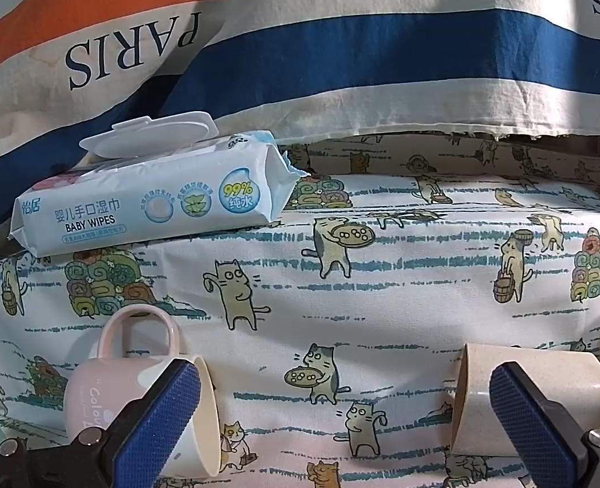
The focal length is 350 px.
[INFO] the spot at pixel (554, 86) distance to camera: 22.1 cm.
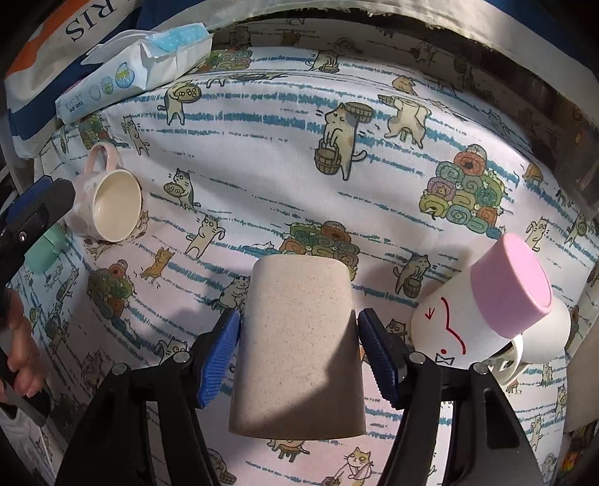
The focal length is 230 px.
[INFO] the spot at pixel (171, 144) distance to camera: 16.0 cm.
